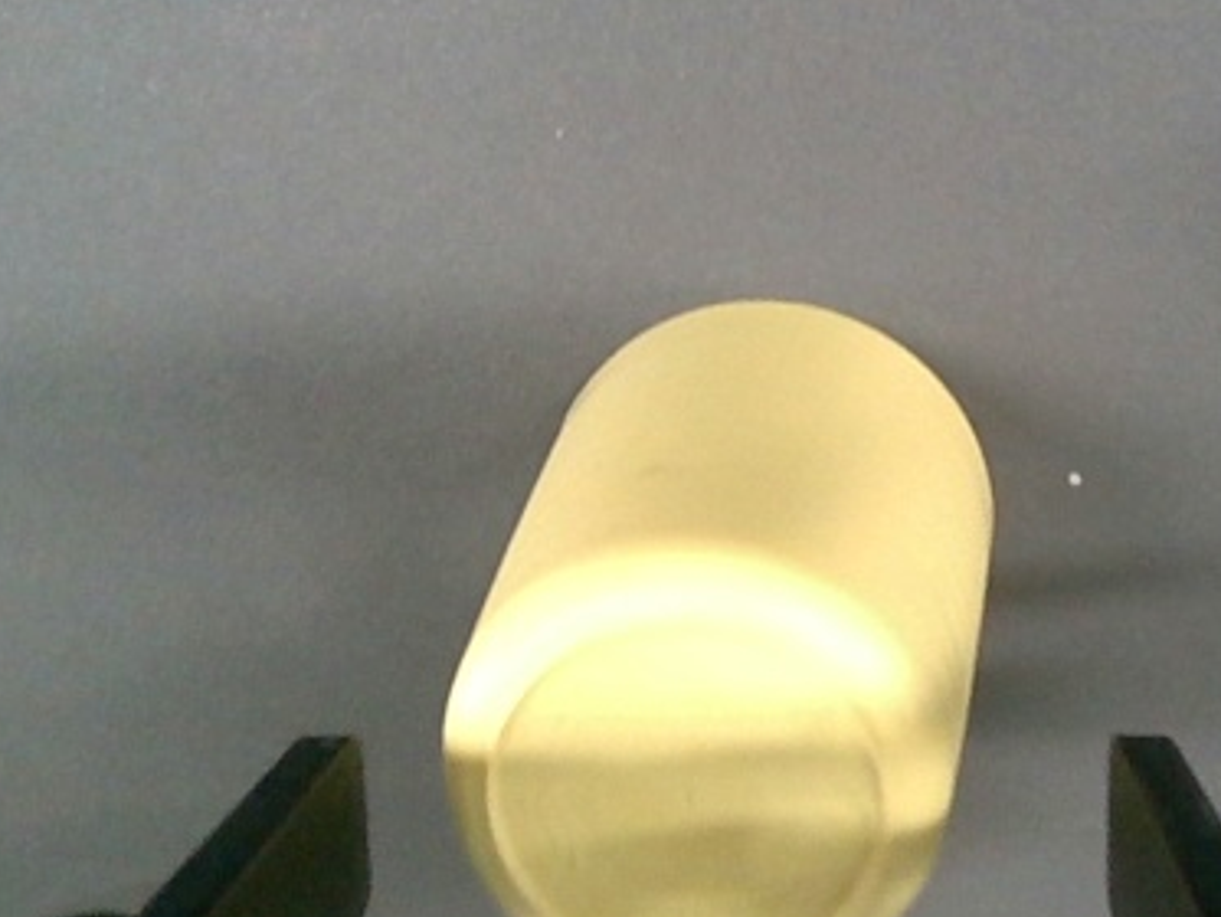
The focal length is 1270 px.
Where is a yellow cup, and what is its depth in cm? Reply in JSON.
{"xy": [721, 656], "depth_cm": 13.3}
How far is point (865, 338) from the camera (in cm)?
20.3
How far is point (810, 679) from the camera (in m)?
0.133
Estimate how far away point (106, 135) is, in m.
0.210
